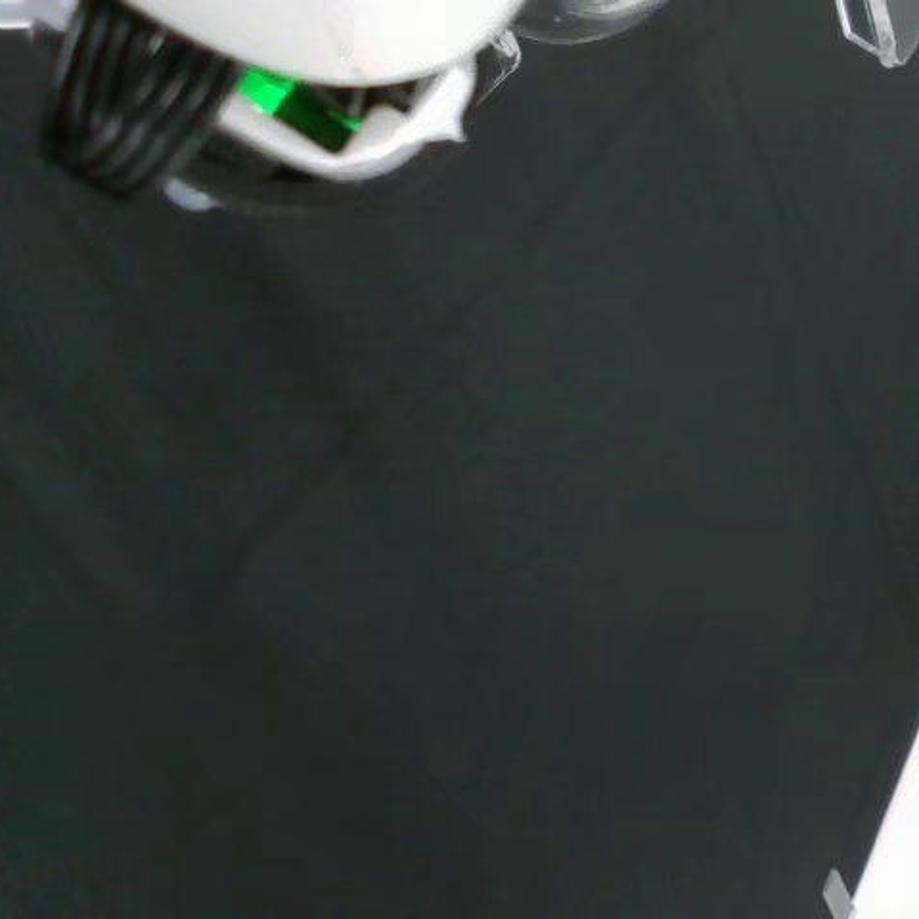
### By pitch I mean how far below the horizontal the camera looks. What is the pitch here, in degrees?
43°

